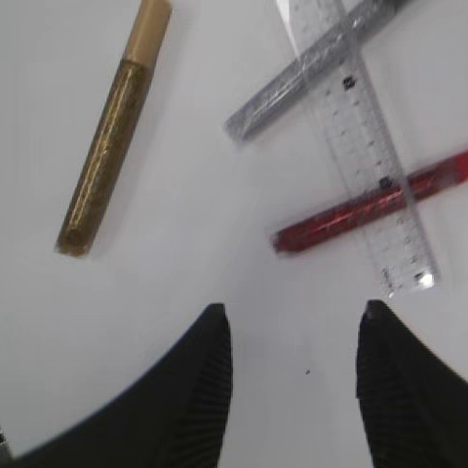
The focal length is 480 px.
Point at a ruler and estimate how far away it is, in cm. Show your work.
Position in the image: (349, 117)
Opposite edges: (330, 152), (388, 131)
Span in pixels = sqrt((388 - 330)^2 + (152 - 131)^2) = 62 px
True span: about 2.9 cm
Depth = focal length * true span / span in pixels = 480 * 2.9 / 62 = 22.5 cm
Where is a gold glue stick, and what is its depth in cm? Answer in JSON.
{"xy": [135, 72], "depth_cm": 22.7}
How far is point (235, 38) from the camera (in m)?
0.238
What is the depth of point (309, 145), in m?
0.244
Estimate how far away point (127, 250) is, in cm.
24.7
